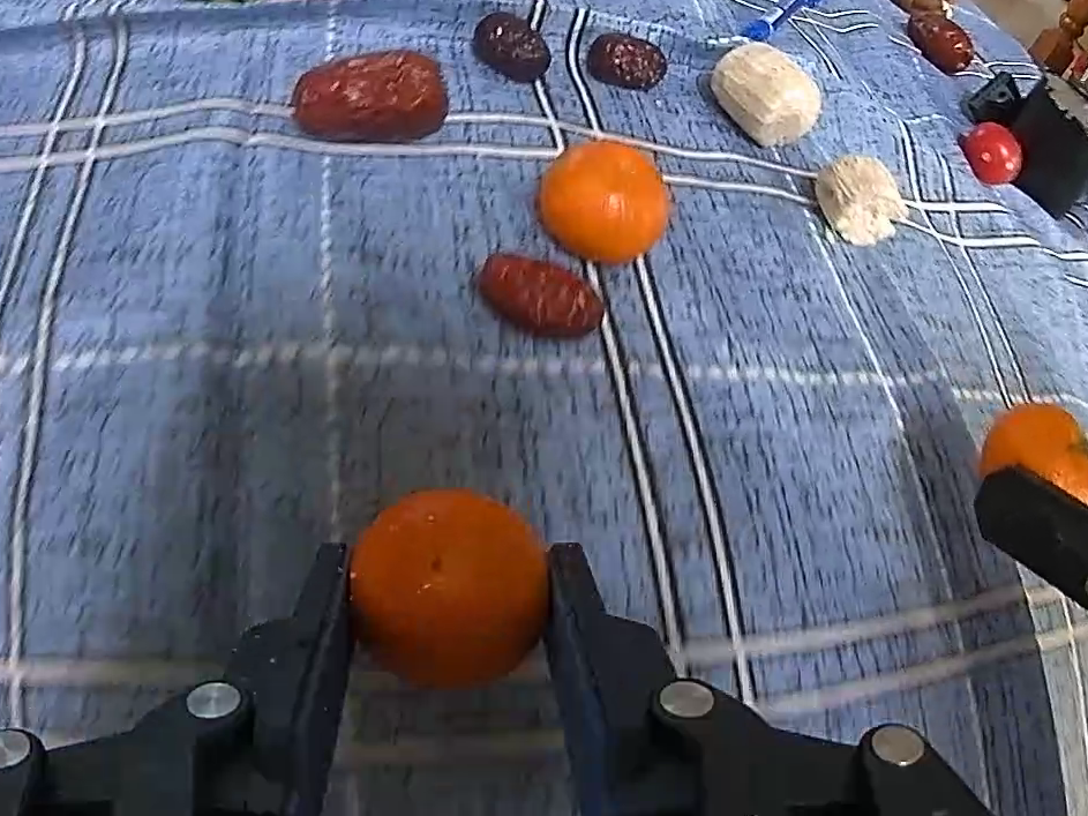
Query: For a two-finger grasp, how wide is the red date at (533, 296)? Give it in mm.
Result: 18
Query: Say which is more distant from the camera: the small orange at (450, 577) or the red date at (533, 296).
Result: red date
Query: Quick one: is the small orange at (450, 577) under 20mm wide? Write 1 for yes and 0 for no.
Result: 0
Query: For this image, determine the depth of the tangerine at (1040, 436). Give it in mm.
Result: 121
Query: In the real world, how long is the red date at (533, 296)? Give it in mm.
Result: 31
